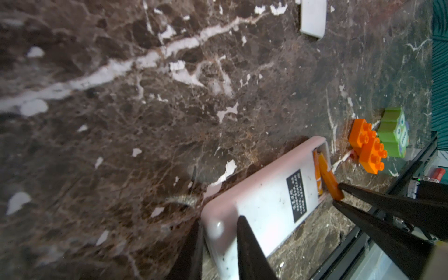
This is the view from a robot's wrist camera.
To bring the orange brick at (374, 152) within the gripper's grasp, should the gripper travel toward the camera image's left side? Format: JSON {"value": "no"}
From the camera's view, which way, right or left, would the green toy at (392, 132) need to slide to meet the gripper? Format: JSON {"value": "left"}
